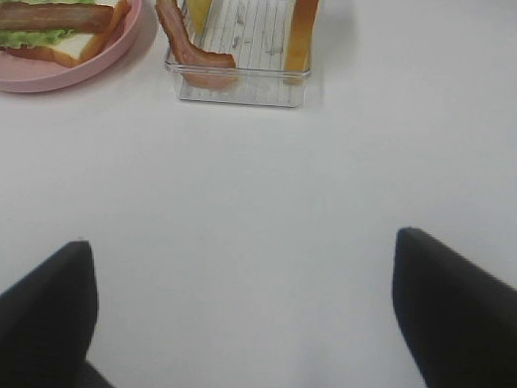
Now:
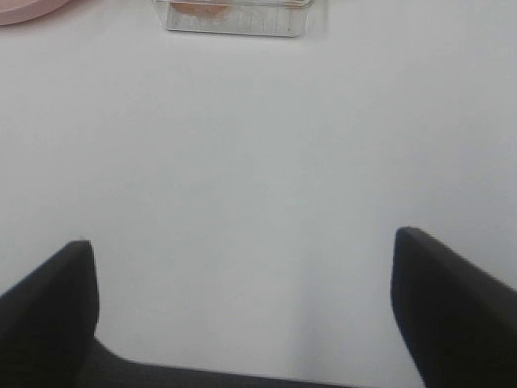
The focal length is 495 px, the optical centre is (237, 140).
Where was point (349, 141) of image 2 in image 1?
[345, 196]
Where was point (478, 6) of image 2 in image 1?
[455, 86]
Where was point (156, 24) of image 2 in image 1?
[171, 94]
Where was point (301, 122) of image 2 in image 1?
[300, 179]
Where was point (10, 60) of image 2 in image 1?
[37, 122]
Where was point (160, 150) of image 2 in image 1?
[170, 201]
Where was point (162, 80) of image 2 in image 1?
[174, 141]
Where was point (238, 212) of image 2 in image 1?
[242, 258]
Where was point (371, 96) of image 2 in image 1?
[364, 158]
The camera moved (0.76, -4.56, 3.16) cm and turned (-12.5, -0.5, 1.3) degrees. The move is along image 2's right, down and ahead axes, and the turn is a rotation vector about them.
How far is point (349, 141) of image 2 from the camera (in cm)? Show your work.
Match in image 1: (345, 196)
Lens distortion: small
Corrected for the turn = (345, 196) rotated by (12.5, 0.5, -1.3) degrees = (350, 85)
Shift in y = 85 − 141 = -56 px
Pixels from centre = 85 − 140 = -55 px
Depth = (focal length × move down − pixels from centre × move ahead) ÷ shift = (495 × (-4.56) − (-55) × 3.16) ÷ (-56) = (-2257.2 − (-173.8)) ÷ (-56) = -2083.4 ÷ (-56) = 37.2 cm
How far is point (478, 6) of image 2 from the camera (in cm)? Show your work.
Match in image 1: (455, 86)
Lens distortion: small
Corrected for the turn = (455, 86) rotated by (12.5, 0.5, -1.3) degrees = (469, -34)
Shift in y = -34 − 6 = -40 px
Pixels from centre = -34 − 140 = -174 px
Depth = (focal length × move down − pixels from centre × move ahead) ÷ shift = (495 × (-4.56) − (-174) × 3.16) ÷ (-40) = (-2257.2 − (-549.84)) ÷ (-40) = -1707.36 ÷ (-40) = 42.7 cm
